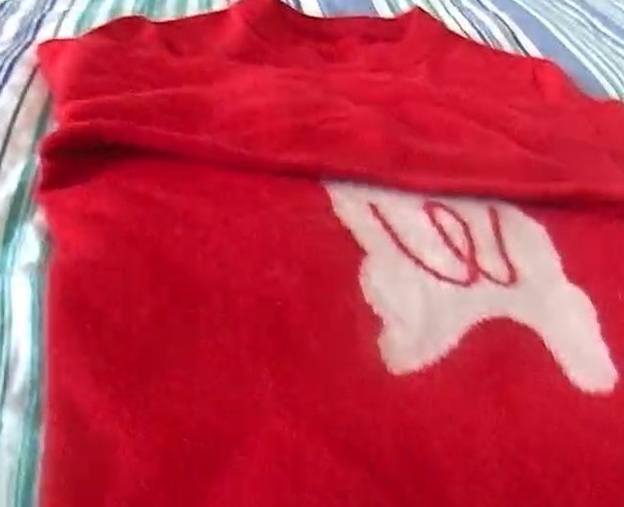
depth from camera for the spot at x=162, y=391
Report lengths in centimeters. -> 18.5
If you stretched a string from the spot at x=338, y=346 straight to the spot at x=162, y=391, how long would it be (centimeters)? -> 6.6
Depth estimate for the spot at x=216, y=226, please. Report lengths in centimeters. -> 24.6
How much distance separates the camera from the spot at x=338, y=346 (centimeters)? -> 21.5
